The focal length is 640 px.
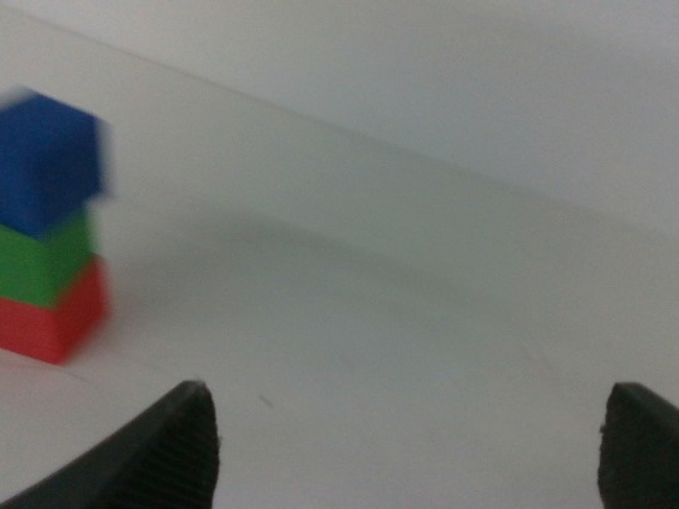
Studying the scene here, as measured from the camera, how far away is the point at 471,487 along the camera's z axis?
14.14 inches

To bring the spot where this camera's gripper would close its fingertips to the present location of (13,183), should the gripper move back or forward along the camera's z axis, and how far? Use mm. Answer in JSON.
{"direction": "forward", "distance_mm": 199}

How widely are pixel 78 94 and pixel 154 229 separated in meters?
0.200

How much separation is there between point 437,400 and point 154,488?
0.330 m

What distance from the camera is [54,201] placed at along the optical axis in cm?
33.6

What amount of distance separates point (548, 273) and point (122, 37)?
50.3cm

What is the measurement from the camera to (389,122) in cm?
64.7

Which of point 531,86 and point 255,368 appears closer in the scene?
point 255,368

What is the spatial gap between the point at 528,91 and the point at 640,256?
0.179 m

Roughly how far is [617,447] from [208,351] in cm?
32.2

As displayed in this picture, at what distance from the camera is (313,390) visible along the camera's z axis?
39.2 centimetres

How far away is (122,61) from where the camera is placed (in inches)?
25.61

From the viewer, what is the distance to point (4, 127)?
12.52 inches

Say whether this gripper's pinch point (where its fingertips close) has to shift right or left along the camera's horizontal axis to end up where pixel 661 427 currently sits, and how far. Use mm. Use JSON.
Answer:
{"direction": "right", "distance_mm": 35}

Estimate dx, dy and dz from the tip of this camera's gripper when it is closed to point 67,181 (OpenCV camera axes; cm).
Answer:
(-15.3, -6.9, 22.2)

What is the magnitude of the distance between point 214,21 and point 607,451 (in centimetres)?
62.9

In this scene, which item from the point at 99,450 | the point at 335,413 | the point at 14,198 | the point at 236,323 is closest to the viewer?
the point at 99,450

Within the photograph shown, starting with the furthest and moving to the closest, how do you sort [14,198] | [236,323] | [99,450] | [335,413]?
[236,323] → [335,413] → [14,198] → [99,450]

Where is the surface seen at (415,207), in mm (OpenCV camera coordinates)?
(66, -41, 552)

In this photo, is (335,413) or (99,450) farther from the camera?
(335,413)

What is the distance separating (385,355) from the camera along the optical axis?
42.2 centimetres

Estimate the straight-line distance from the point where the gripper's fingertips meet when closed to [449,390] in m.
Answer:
0.301

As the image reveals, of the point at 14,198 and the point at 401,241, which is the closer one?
the point at 14,198

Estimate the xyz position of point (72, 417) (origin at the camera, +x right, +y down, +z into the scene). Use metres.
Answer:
(-0.144, 0.088, 0.358)

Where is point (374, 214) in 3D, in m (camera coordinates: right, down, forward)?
(0.029, -0.034, 0.537)

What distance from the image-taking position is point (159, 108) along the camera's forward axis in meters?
0.598

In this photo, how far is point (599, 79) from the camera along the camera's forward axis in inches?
21.56
